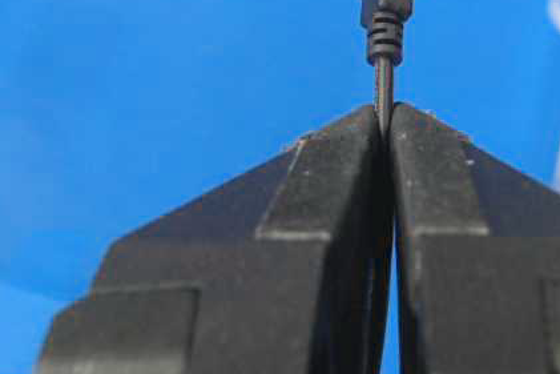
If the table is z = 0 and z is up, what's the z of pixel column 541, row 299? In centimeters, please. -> It's 17.8 centimeters up.
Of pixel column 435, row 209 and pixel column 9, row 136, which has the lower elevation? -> Pixel column 9, row 136 is lower.
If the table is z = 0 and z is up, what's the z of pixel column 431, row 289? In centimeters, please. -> Its height is 17.7 centimeters.
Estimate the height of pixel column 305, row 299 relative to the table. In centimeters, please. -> Its height is 17.9 centimeters.
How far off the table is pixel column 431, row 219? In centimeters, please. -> It's 16.7 centimeters up.
